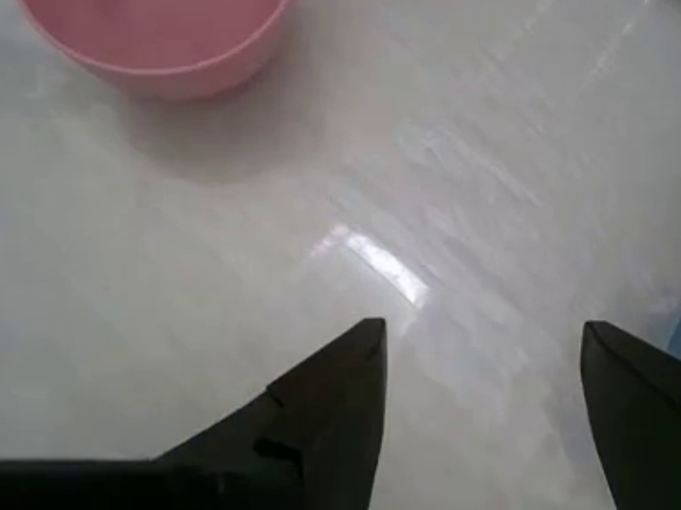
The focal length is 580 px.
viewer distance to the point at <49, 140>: 41.0 cm
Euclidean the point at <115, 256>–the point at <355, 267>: 14.9 cm
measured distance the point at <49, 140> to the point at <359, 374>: 39.3 cm
